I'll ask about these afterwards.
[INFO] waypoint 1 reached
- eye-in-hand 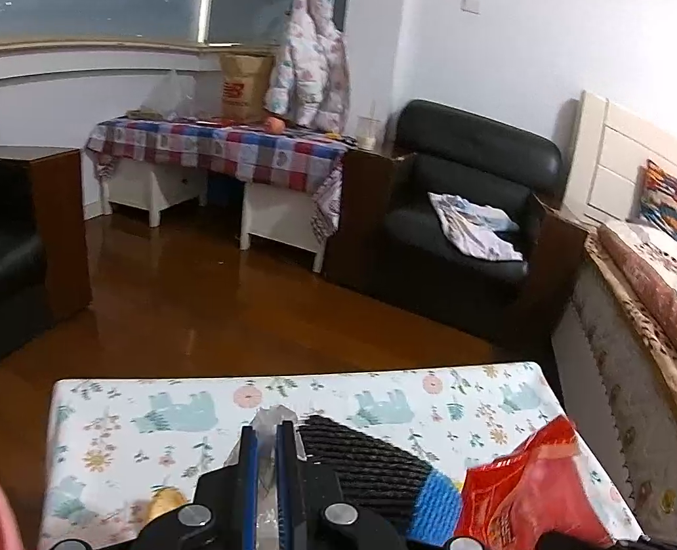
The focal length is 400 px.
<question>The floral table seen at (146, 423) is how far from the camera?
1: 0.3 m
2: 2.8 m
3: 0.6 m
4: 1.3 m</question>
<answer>1</answer>
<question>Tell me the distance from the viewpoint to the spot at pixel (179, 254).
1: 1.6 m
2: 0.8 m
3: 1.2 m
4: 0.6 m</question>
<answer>1</answer>
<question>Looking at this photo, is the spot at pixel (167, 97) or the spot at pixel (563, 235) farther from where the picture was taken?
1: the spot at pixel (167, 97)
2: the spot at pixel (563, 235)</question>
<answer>1</answer>
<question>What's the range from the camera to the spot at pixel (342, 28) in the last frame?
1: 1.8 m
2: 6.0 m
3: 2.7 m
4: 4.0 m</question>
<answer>1</answer>
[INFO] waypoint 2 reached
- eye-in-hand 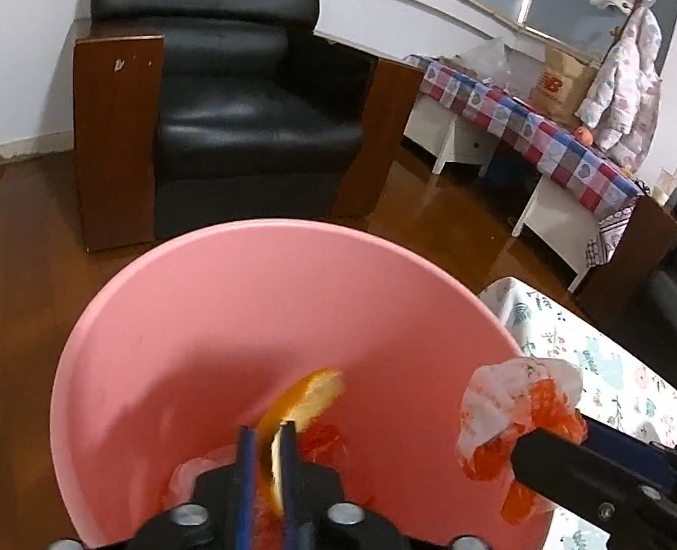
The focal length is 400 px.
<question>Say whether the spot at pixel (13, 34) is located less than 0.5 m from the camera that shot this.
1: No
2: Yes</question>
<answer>1</answer>
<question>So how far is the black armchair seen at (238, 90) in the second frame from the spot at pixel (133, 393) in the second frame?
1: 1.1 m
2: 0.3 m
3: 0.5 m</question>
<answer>1</answer>
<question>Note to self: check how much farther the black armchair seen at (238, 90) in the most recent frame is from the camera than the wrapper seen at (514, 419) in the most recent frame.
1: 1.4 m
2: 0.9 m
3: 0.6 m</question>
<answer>2</answer>
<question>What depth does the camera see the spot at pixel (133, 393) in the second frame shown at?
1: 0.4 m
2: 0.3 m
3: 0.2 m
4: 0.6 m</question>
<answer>3</answer>
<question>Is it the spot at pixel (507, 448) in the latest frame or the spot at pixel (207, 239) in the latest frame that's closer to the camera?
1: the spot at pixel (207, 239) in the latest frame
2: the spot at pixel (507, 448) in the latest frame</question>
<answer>2</answer>
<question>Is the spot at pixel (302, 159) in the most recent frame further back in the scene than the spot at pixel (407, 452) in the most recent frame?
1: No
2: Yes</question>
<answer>2</answer>
